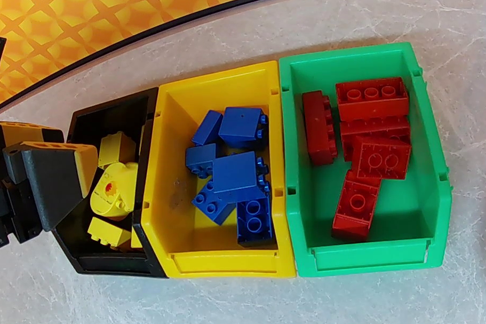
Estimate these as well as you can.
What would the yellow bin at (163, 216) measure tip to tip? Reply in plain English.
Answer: Probably 0.181 m.
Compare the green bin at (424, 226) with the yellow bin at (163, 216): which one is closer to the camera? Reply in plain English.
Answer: The green bin sits closer.
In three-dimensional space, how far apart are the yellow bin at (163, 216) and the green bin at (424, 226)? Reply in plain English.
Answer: Roughly 0.225 m.
